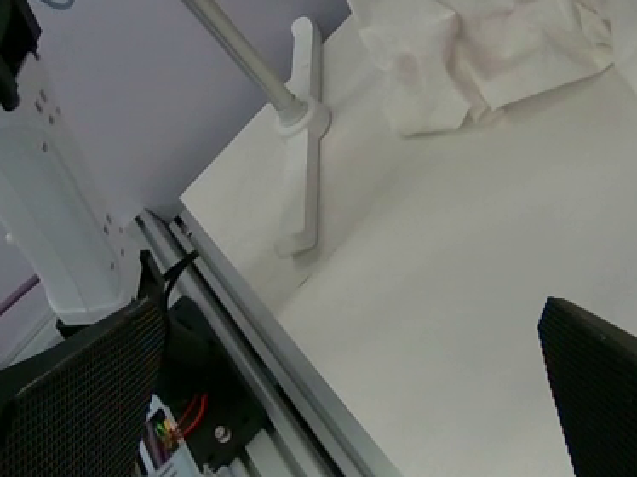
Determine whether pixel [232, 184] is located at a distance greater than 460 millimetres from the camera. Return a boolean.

True

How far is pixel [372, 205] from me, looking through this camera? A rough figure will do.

About 606 millimetres.

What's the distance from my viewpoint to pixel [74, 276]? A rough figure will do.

Estimated at 454 millimetres.

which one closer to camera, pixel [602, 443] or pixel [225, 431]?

Pixel [602, 443] is nearer the lens.

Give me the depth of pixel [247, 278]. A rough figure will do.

656 millimetres.

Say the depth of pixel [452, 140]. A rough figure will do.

587 millimetres.

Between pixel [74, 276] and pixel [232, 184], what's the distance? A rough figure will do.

~332 millimetres

